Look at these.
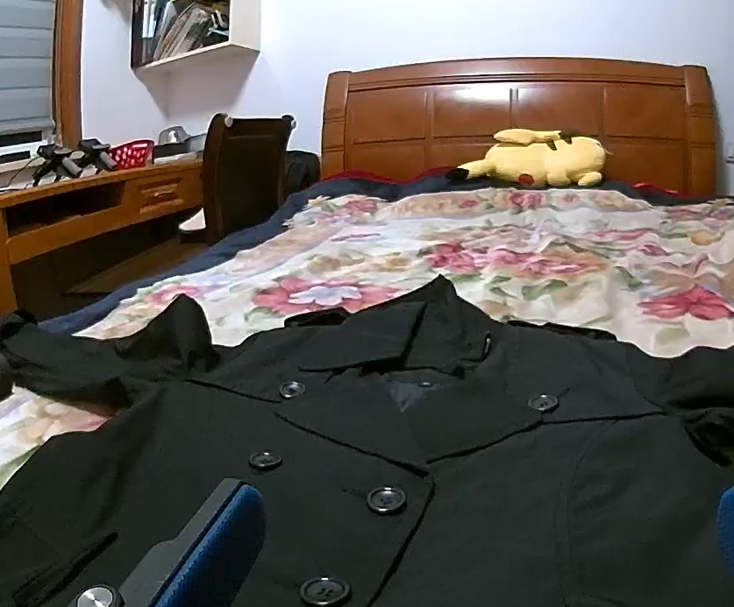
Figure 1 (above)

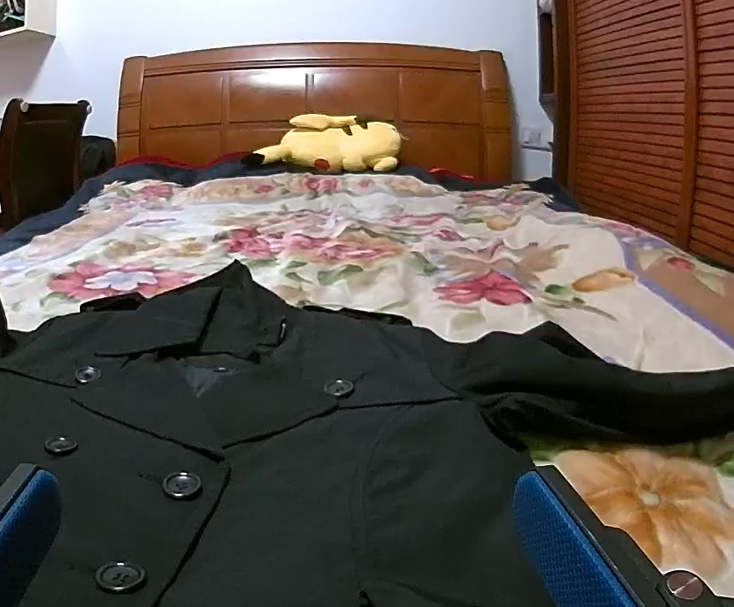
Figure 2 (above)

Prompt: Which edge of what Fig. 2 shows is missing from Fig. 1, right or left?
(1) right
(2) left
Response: 1

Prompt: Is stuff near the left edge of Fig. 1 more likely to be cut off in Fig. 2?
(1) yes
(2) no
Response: 1

